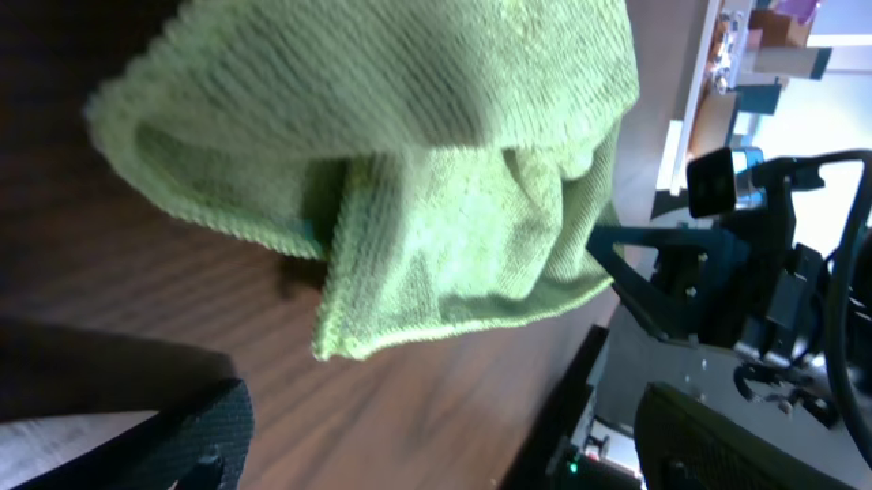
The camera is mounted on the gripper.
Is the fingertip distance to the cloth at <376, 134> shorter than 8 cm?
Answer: Yep.
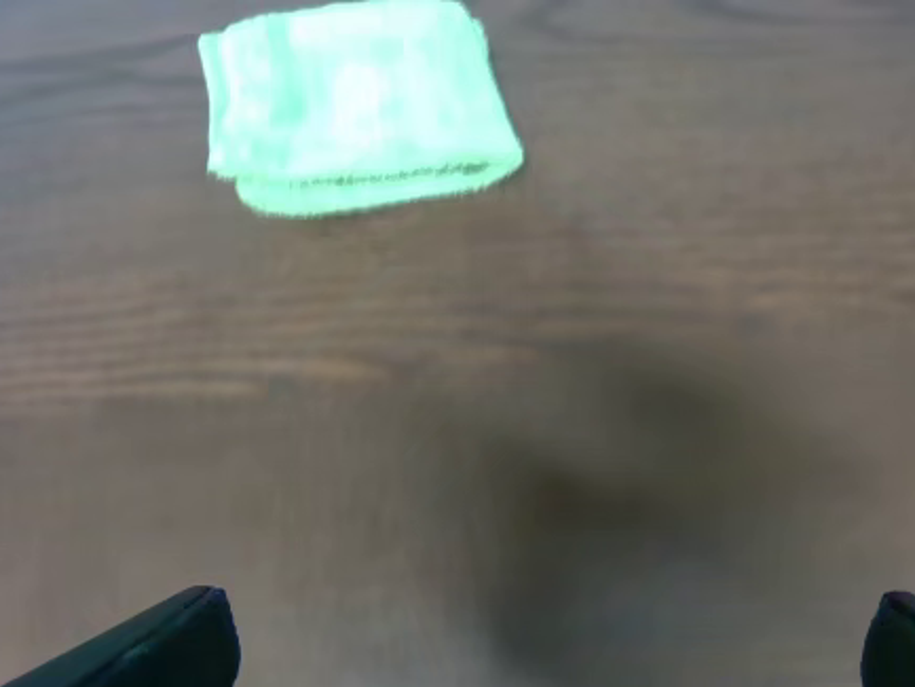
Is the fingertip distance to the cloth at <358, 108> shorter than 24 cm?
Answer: Nope.
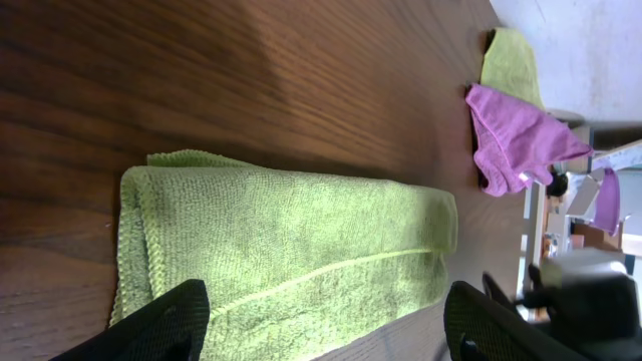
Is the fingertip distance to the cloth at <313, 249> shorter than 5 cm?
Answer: Nope.
